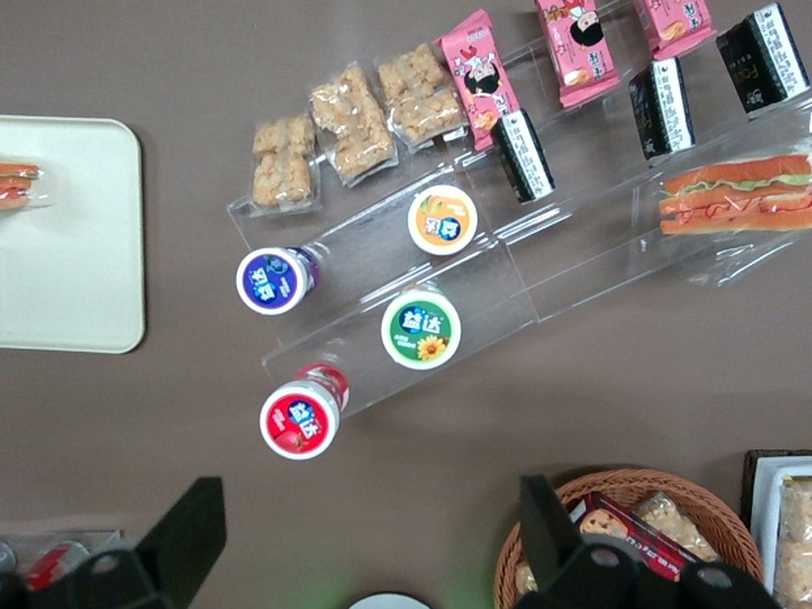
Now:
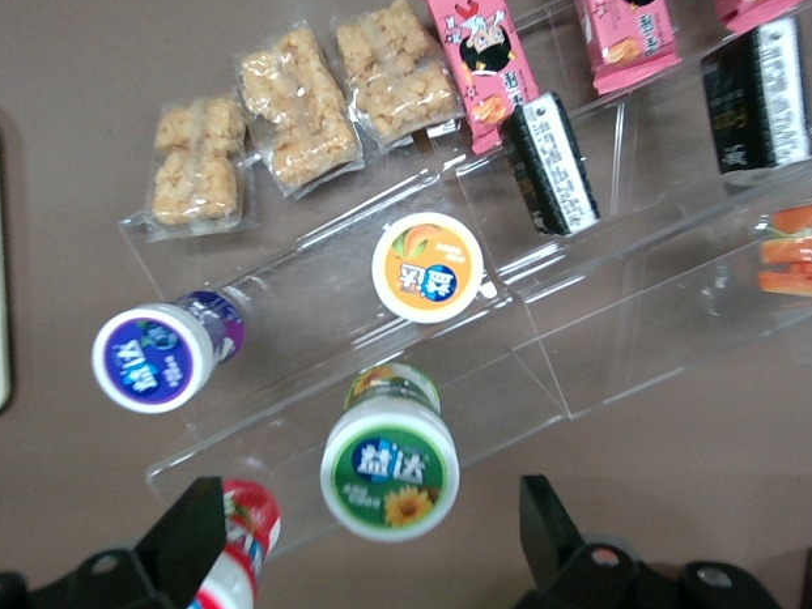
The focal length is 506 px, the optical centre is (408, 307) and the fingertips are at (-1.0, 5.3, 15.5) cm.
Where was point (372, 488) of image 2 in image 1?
[410, 336]
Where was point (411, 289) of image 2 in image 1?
[432, 233]
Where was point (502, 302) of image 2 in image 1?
[492, 244]
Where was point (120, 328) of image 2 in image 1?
[253, 260]
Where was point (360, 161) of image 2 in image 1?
[395, 159]
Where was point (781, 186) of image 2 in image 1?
[675, 165]
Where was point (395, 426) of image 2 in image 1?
[423, 299]
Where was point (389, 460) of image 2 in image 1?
[420, 319]
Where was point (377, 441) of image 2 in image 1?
[413, 308]
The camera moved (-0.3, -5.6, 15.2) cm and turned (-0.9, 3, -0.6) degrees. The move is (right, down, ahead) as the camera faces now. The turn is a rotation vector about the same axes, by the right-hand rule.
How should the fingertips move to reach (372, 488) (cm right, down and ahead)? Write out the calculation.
In image 1: (410, 336)
Lens distortion: small
With the camera's turn undone = (410, 336) rotated by (0.9, -3, 0.6) degrees = (383, 328)
Shift in y = 328 - 488 = -160 px
Pixels from centre = 328 - 307 = 21 px
Depth = (focal length * move down - pixels from centre * move ahead) / shift = (506 * (-5.6) - 21 * 15.2) / (-160) = (-2833.6 - 319.2) / (-160) = -3152.8 / (-160) = 19.7 cm
Right of the camera = (x - centre x) * depth / focal length = (372 - 408) * 19.7 / 506 = -1.4 cm
Down from the camera = (y - centre y) * depth / focal length = (488 - 307) * 19.7 / 506 = 7.0 cm
From the fingertips = (right, down, depth) - fingertips = (-1.4, 7.0, 19.7) - (-1.0, 5.3, 15.5) = (-0.4, 1.7, 4.2) cm
Would the fingertips close on that exact spot? no
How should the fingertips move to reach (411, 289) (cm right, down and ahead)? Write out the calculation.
In image 1: (432, 233)
Lens distortion: small
With the camera's turn undone = (432, 233) rotated by (0.9, -3, 0.6) degrees = (406, 225)
Shift in y = 225 - 289 = -64 px
Pixels from centre = 225 - 307 = -82 px
Depth = (focal length * move down - pixels from centre * move ahead) / shift = (506 * (-5.6) - (-82) * 15.2) / (-64) = (-2833.6 - (-1246.4)) / (-64) = -1587.2 / (-64) = 24.8 cm
Right of the camera = (x - centre x) * depth / focal length = (411 - 408) * 24.8 / 506 = 0.1 cm
Down from the camera = (y - centre y) * depth / focal length = (289 - 307) * 24.8 / 506 = -0.9 cm
From the fingertips = (right, down, depth) - fingertips = (0.1, -0.9, 24.8) - (-1.0, 5.3, 15.5) = (1.1, -6.2, 9.3) cm
Would the fingertips close on that exact spot? no
